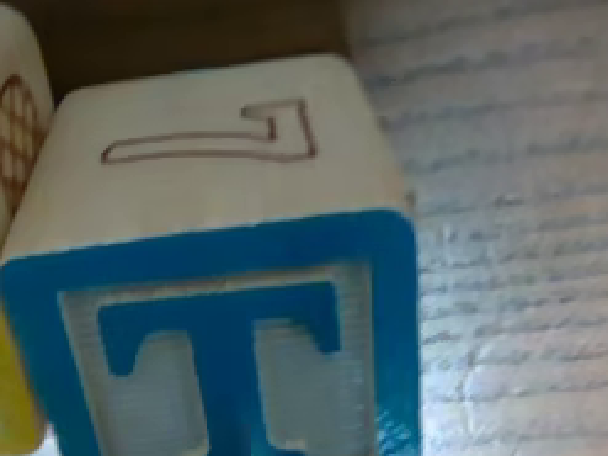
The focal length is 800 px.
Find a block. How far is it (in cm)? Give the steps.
Pixel: (210, 289)
Edge pixels: (12, 323), (415, 269)
Size in the image = √((415 − 12)² + (323 − 269)²) = 407 px
Real size ≈ 2.9 cm
Distance = focal length × real size / size in the image = 800 × 2.9 / 407 = 5.7 cm
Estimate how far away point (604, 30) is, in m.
0.080
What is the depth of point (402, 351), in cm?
6.1
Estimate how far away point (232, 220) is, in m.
0.055
